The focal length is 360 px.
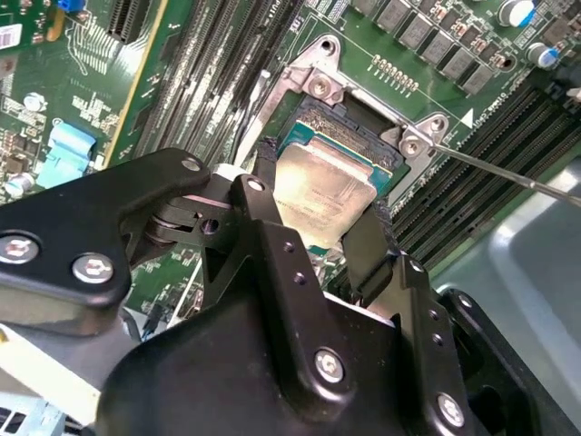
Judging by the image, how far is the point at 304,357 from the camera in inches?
2.37

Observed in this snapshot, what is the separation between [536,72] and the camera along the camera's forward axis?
13.6 centimetres

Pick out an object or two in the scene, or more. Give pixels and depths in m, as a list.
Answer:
- thin locking lever (507, 173): 0.113 m
- cpu (322, 182): 0.143 m

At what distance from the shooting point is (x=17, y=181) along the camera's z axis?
16.7 centimetres

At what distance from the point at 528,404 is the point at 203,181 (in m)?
0.099

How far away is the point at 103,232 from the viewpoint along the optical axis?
0.226 feet

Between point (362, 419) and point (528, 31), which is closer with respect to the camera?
point (362, 419)

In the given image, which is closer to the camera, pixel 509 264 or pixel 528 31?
pixel 528 31

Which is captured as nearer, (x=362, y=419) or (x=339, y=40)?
(x=362, y=419)

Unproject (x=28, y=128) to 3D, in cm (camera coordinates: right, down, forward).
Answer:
(-11.6, -3.9, 15.8)

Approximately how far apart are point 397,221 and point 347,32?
0.292ft

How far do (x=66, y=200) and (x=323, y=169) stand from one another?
0.298 ft

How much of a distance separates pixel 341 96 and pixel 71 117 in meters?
0.116

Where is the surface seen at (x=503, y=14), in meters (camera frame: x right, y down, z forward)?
(0.075, -0.070, 0.124)

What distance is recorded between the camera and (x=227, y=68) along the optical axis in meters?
0.139

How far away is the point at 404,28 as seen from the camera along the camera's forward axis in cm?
12.7

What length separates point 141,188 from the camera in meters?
0.085

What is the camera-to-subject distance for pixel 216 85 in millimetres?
143
